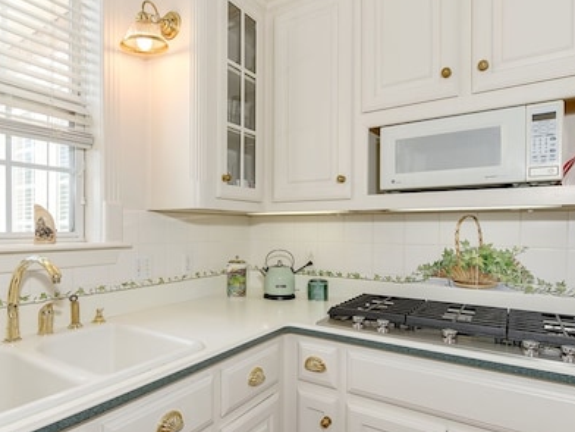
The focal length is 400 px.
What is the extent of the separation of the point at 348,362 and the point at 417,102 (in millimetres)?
1034

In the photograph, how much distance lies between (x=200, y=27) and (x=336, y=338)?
1.33 m

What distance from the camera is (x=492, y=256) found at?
5.93 ft

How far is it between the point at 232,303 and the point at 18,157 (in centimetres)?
111

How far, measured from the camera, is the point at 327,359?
4.95ft

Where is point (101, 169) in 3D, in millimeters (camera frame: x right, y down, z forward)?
(-757, -187, 1556)

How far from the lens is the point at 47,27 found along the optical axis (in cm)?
143

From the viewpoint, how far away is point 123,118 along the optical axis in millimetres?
1652

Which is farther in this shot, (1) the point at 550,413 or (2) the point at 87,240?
(2) the point at 87,240

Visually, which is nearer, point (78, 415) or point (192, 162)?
point (78, 415)

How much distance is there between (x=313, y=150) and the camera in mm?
1876

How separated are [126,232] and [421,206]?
122 cm

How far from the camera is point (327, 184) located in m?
1.83

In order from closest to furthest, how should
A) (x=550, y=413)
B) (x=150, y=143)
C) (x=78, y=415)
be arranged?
(x=78, y=415), (x=550, y=413), (x=150, y=143)

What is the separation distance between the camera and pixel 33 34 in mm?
1417

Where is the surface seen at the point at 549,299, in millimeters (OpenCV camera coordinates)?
(1029, 333, 1711)

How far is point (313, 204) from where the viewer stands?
1.87m

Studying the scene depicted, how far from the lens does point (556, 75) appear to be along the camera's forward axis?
1443 millimetres

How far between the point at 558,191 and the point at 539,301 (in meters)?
0.53

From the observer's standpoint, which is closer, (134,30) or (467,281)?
(134,30)

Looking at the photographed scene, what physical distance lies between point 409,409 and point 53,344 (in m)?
1.20

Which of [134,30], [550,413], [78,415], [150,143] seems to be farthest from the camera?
[150,143]

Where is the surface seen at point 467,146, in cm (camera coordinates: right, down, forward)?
(66, -26, 158)
